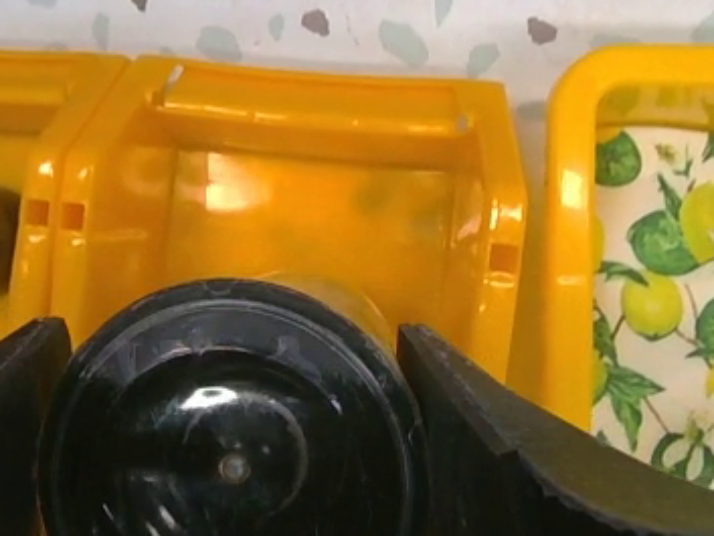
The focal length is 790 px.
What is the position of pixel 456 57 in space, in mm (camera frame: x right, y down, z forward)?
(34, -74, 277)

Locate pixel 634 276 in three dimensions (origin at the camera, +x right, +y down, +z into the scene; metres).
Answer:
(0.086, 0.002, 0.259)

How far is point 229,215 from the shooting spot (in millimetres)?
277

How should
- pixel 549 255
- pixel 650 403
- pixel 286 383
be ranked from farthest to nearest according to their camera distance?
1. pixel 650 403
2. pixel 549 255
3. pixel 286 383

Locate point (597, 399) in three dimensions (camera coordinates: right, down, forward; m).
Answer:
(0.077, 0.042, 0.267)

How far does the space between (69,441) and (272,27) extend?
0.198 metres

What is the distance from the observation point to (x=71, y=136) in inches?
8.20

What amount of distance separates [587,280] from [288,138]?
3.90 inches

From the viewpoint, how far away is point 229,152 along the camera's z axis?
272 millimetres

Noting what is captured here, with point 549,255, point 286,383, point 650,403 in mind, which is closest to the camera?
point 286,383

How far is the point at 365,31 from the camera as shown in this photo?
27.8 centimetres

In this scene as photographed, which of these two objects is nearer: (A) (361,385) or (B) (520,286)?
(A) (361,385)

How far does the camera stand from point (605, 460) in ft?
0.292

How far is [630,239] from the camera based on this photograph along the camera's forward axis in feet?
0.847

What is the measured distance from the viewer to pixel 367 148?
0.254 m

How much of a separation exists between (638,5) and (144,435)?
0.770 ft

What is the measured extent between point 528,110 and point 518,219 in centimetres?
9.0

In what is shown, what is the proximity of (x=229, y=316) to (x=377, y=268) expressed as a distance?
0.525 feet

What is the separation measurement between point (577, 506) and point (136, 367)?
71 millimetres

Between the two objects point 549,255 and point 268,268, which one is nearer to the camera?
point 549,255

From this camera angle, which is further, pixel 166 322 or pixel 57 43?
pixel 57 43

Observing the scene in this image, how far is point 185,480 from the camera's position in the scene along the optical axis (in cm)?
11.8

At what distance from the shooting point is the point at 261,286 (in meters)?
0.121
